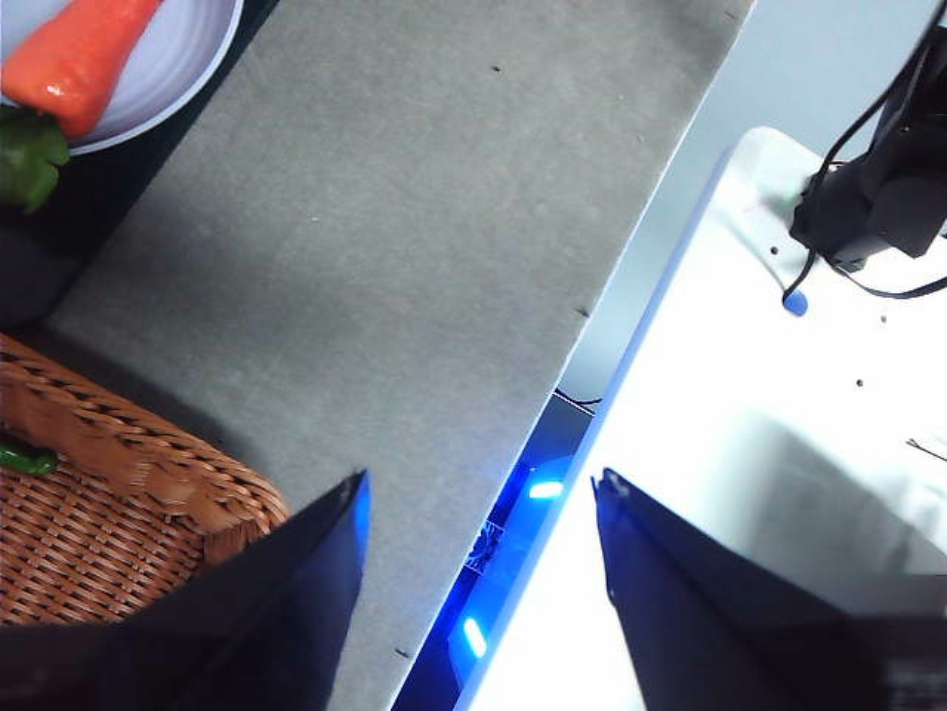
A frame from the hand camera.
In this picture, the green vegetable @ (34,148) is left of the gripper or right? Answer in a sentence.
To grasp the green vegetable @ (34,148), the jaws have to slide left.
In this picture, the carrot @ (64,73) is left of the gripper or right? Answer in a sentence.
To grasp the carrot @ (64,73), the jaws have to slide left.
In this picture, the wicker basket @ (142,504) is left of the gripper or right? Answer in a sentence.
To grasp the wicker basket @ (142,504), the jaws have to slide left.
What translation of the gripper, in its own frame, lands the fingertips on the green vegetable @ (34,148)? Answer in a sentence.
The hand-frame displacement from the fingertips to the green vegetable @ (34,148) is 0.216 meters to the left, 0.052 meters up and 0.224 meters forward.
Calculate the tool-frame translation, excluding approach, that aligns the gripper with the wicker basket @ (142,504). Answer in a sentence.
The alignment correction needed for the wicker basket @ (142,504) in the gripper's own frame is 0.169 meters to the left and 0.113 meters down.
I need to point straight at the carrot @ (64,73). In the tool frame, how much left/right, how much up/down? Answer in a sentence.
To line the gripper up with the carrot @ (64,73) in its own frame, it should move 0.206 meters to the left and 0.086 meters up.
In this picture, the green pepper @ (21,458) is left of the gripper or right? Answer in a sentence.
To grasp the green pepper @ (21,458), the jaws have to slide left.
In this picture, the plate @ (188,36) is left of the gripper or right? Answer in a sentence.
To grasp the plate @ (188,36), the jaws have to slide left.
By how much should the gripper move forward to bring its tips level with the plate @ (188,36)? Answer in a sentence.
The approach depth from the fingertips to the plate @ (188,36) is about 0.300 meters.
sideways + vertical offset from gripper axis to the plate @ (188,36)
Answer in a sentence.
The alignment correction needed for the plate @ (188,36) in gripper coordinates is 0.165 meters to the left and 0.107 meters up.
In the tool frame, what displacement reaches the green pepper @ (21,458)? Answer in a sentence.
In the end effector's own frame, reaching the green pepper @ (21,458) takes a move of 0.218 meters to the left, 0.085 meters down and 0.166 meters forward.
